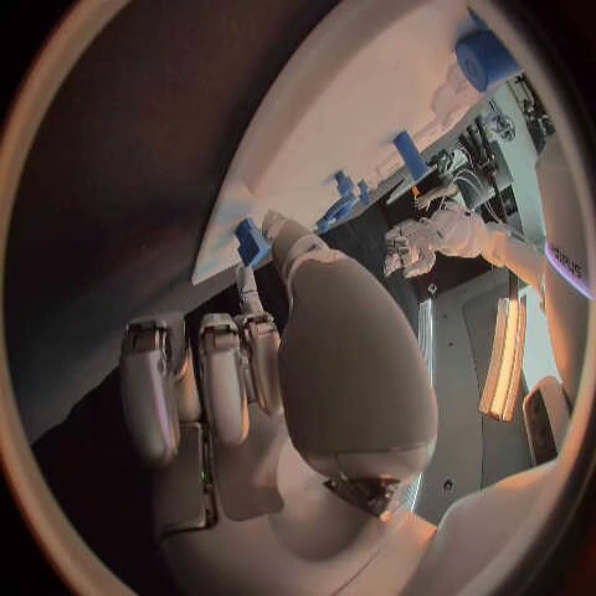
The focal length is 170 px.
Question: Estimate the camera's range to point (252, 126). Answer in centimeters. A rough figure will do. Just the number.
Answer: 6

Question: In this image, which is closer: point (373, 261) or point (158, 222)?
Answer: point (158, 222)

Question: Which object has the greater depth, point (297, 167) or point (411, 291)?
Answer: point (411, 291)

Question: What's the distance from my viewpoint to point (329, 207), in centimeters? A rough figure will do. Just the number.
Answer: 25

